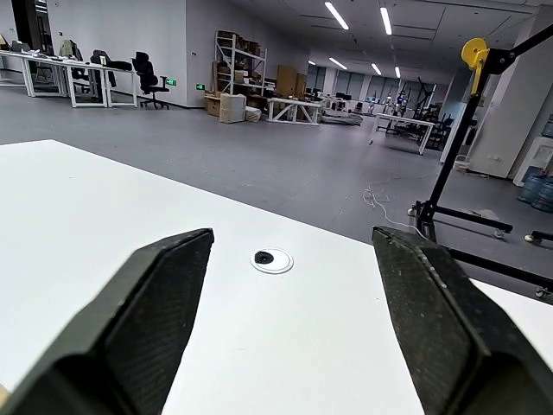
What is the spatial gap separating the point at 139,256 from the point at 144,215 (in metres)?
0.391

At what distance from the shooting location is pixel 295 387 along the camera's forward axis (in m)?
0.212

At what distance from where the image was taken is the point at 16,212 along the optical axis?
0.368 metres

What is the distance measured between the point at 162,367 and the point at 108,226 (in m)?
0.376

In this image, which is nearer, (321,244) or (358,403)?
(358,403)

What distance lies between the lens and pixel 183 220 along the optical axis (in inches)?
16.32

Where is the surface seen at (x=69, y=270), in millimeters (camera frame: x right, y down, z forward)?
(-239, 55, 287)

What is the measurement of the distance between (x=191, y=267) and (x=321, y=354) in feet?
0.662

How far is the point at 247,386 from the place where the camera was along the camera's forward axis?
20.6cm

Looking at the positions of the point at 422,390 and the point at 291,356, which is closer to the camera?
the point at 422,390

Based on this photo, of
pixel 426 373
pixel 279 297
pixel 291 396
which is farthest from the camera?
pixel 279 297

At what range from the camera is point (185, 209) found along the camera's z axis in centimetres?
44.7

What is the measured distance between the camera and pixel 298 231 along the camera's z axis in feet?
1.431

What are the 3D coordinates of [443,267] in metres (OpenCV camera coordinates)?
(0.038, 0.012, 0.065)

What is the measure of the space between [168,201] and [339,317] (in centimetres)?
35.2

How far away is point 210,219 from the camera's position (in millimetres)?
429

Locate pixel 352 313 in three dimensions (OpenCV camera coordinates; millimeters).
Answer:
(72, 104, 292)

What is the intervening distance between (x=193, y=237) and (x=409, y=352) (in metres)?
0.074

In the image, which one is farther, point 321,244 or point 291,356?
point 321,244

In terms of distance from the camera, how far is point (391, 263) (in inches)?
3.28

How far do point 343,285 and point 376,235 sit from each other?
250 mm

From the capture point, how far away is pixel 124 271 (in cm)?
6.4

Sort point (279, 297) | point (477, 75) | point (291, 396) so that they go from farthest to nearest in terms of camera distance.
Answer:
1. point (477, 75)
2. point (279, 297)
3. point (291, 396)
